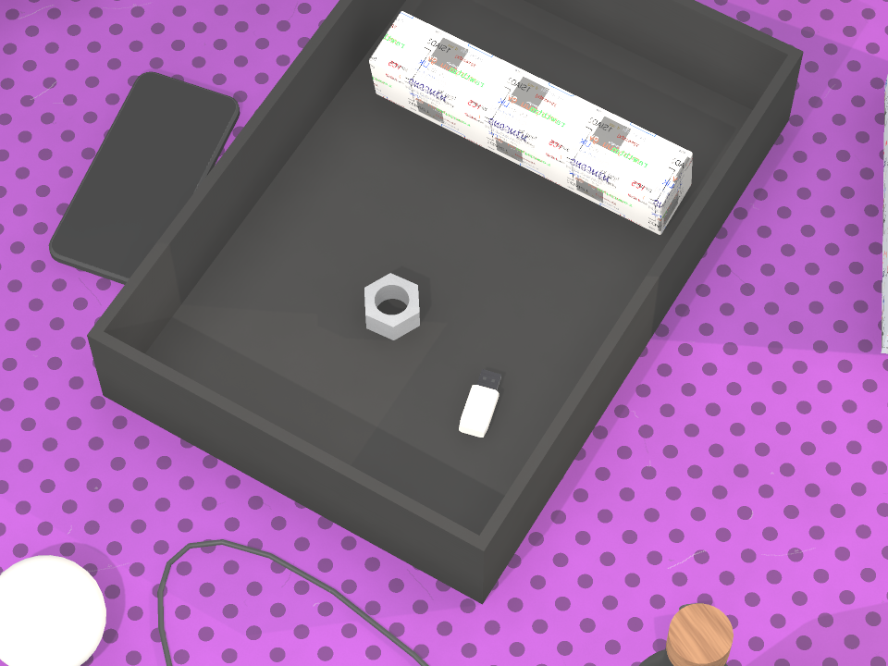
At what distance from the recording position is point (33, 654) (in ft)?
4.461

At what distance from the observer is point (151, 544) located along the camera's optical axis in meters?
1.445

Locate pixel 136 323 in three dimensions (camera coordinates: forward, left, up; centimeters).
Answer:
(146.5, 17.9, 0.6)

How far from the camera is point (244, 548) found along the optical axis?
1440 mm

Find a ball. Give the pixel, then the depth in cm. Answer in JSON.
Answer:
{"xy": [49, 613], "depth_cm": 135.6}

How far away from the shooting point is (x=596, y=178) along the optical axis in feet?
4.972

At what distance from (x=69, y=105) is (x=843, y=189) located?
48.6cm

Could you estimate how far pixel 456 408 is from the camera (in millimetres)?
1482

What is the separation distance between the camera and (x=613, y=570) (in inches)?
56.54

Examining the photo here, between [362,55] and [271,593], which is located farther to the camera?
[362,55]

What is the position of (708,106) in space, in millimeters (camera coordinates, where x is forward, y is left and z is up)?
(1583, -166, 142)

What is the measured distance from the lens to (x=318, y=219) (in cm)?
154.5

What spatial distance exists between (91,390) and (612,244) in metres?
0.327

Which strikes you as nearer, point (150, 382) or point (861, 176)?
point (150, 382)

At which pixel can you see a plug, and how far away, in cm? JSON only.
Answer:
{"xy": [480, 404], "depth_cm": 147.4}

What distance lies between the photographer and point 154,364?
141.6 cm

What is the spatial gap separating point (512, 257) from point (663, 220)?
3.70 inches

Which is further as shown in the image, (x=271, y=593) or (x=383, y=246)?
(x=383, y=246)

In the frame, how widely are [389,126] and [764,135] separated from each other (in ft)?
0.765
